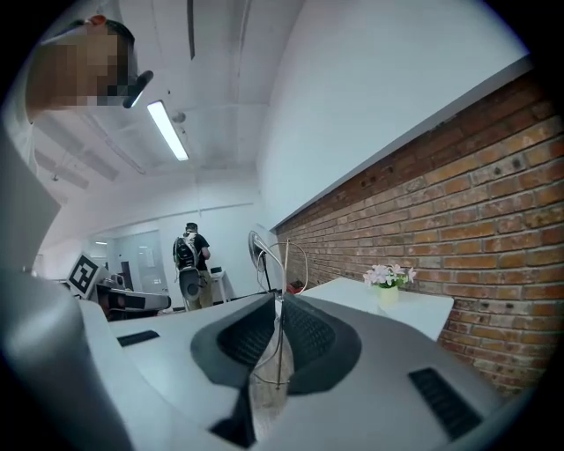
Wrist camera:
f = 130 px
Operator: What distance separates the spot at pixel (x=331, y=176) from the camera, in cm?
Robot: 76.6 cm
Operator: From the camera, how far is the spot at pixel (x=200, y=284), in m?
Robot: 1.683 m
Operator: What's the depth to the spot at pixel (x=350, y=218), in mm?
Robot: 859 mm
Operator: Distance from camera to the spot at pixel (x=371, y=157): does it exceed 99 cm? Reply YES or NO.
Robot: NO
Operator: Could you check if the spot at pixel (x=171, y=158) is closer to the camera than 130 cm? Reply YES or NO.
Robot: NO
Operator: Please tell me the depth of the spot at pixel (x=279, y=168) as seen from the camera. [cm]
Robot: 158.4 cm
